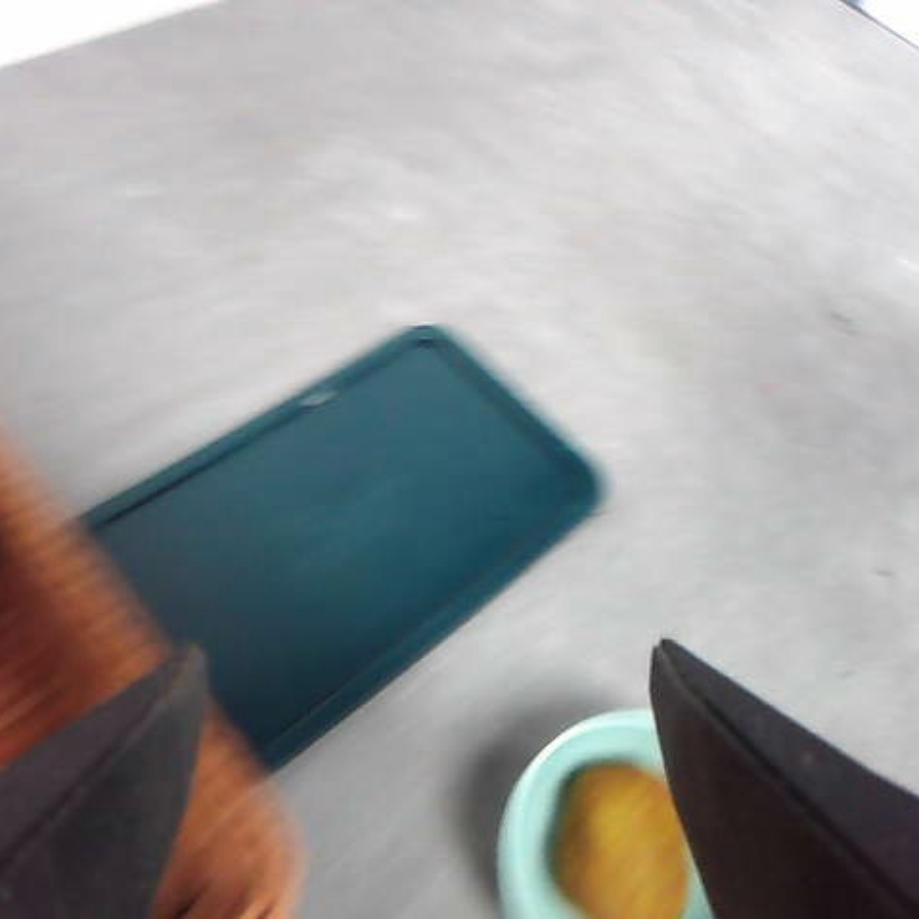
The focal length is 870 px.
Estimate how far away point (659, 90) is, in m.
0.742
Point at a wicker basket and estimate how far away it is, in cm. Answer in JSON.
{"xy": [62, 632], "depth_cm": 39.1}
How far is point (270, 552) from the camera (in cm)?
45.3
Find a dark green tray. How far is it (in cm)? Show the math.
Location: (334, 535)
Endpoints: (184, 639), (509, 395)
Apparent size = sqrt((509 - 184)**2 + (639 - 395)**2) = 406 px
Physical size ~ 23.6 cm
Distance = focal length * physical size / apparent size = 870 * 23.6 / 406 = 50.6 cm
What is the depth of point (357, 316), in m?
0.555
